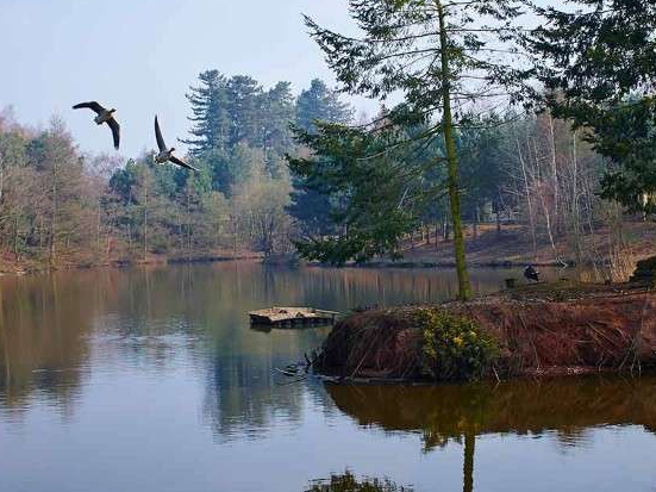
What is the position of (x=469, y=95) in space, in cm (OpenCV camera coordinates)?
(343, -363, 2615)

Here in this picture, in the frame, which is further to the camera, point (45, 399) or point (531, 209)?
point (531, 209)

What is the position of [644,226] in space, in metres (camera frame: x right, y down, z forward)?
(18.95, -1.14, 64.68)

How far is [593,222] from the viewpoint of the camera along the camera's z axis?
241 feet

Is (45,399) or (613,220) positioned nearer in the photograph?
(45,399)

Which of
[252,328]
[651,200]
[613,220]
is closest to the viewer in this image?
[651,200]

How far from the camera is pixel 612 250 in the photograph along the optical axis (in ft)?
173

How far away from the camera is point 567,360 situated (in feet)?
79.1

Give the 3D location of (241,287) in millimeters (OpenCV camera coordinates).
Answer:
(-5000, 2391, 62930)

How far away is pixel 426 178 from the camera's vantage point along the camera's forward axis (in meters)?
75.8

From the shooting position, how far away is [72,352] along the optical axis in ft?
109

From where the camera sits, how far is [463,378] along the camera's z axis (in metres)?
23.8

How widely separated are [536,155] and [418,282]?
22.2 metres

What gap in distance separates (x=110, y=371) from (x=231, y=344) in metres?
5.56

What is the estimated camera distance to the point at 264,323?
39.0 meters

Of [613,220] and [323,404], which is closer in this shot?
[323,404]

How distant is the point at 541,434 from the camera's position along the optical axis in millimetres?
18307

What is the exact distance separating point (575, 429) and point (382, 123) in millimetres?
12176

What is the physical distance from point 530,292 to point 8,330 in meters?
21.6

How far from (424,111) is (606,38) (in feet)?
15.5

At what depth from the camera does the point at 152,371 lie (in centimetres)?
2843

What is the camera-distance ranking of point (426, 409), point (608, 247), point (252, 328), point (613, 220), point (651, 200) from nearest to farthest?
point (426, 409) → point (651, 200) → point (252, 328) → point (613, 220) → point (608, 247)

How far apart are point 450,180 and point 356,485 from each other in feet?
41.8
